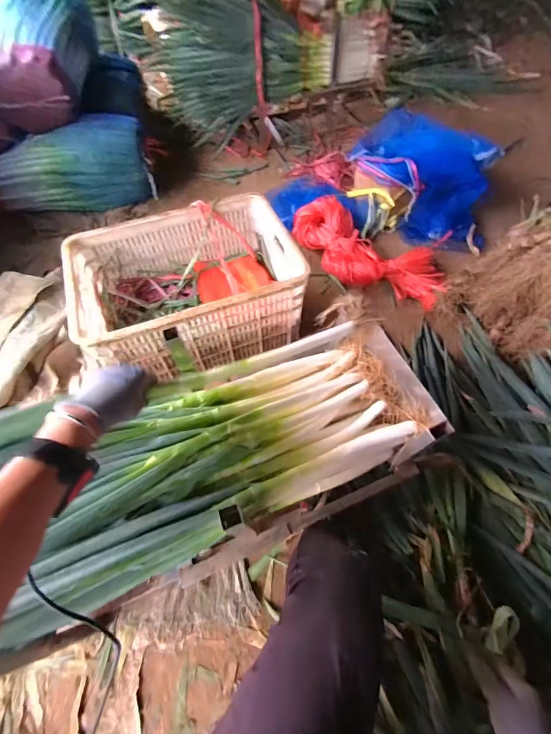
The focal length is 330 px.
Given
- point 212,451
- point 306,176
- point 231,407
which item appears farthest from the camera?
point 306,176

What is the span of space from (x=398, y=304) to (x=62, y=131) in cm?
123.2

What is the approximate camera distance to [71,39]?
1.06 metres

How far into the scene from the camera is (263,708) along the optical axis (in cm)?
32.6

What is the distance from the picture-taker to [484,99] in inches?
64.50

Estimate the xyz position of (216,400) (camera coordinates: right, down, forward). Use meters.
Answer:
(-0.113, 0.064, 0.627)

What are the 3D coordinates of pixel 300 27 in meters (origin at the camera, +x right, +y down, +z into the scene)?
(0.093, -1.291, 1.241)

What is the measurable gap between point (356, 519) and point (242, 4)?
64.59 inches

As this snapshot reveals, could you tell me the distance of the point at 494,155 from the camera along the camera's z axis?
104.3 cm

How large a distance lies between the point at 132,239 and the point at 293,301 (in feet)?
1.48

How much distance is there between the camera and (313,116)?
5.174 feet

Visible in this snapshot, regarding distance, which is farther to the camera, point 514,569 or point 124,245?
point 124,245

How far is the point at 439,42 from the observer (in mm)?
1889

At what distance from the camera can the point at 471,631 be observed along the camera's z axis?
1.944 ft

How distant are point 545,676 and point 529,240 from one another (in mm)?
965

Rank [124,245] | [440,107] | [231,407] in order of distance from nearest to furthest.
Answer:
[231,407] < [124,245] < [440,107]

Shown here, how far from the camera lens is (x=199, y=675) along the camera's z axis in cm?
62.7

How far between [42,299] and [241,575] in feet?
2.88

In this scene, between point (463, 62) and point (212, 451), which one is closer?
point (212, 451)

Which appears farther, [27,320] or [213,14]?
[213,14]

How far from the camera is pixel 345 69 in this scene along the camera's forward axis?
1.37m

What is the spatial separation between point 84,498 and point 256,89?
5.039ft

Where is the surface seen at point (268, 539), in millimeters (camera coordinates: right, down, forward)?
(-12, 300, 567)
